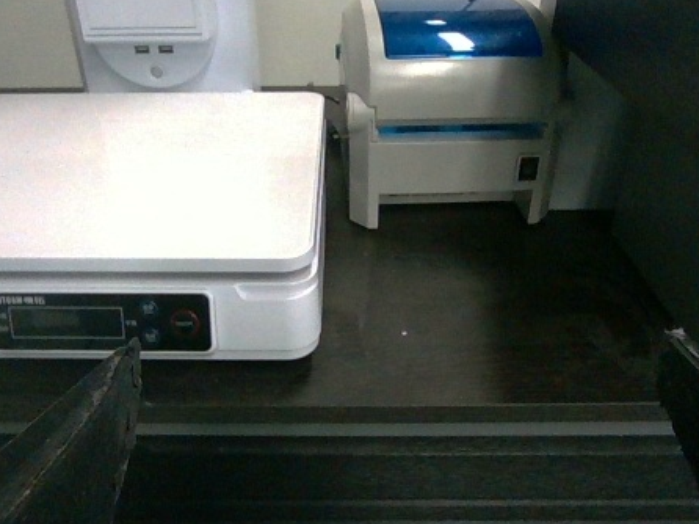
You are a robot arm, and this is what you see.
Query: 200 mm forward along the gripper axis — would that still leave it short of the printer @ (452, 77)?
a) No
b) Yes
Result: b
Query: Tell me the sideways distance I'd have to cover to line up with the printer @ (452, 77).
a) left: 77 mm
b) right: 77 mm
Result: b
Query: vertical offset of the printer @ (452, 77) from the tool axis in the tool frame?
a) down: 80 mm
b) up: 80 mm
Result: a
